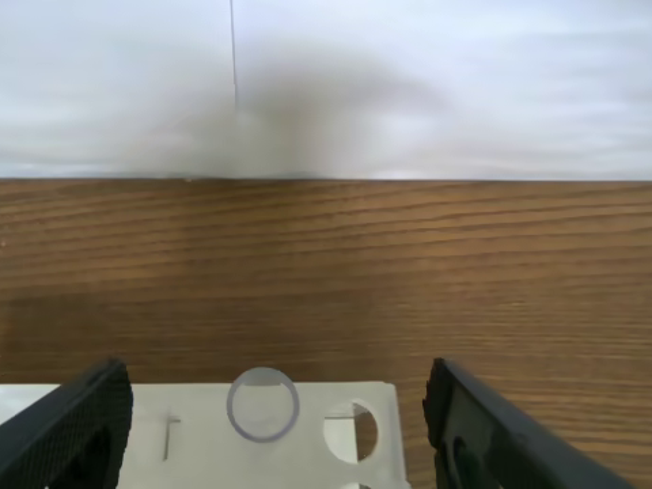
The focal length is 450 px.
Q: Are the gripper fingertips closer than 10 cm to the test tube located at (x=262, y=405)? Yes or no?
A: Yes.
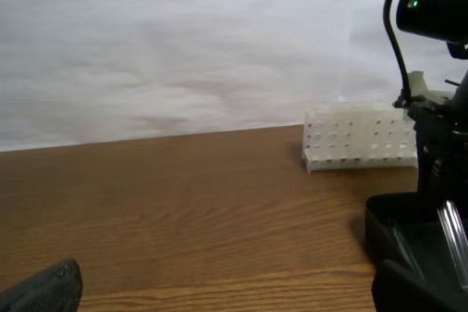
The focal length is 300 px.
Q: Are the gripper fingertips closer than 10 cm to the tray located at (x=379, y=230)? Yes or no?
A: No.
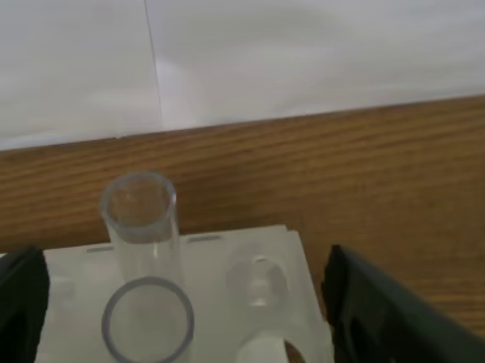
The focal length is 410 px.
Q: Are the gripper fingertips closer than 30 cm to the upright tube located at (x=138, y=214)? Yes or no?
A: Yes.
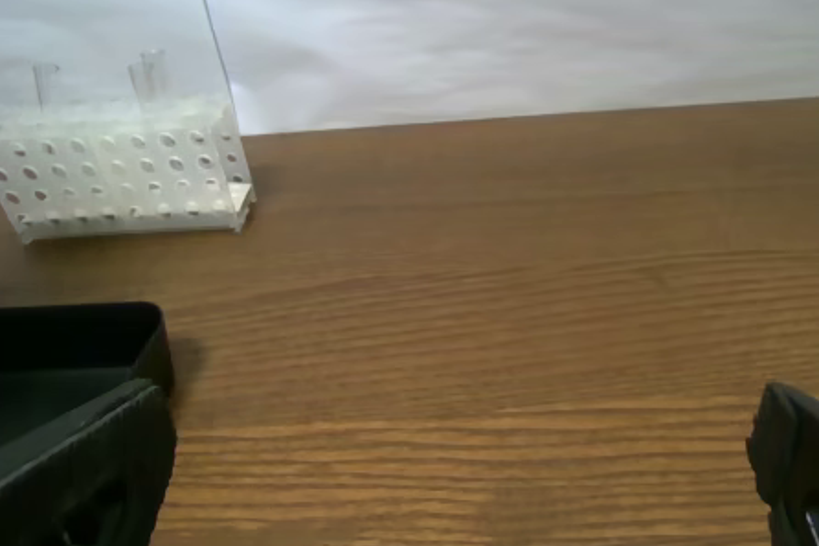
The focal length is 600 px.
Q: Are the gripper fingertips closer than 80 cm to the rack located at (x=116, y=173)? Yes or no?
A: Yes.
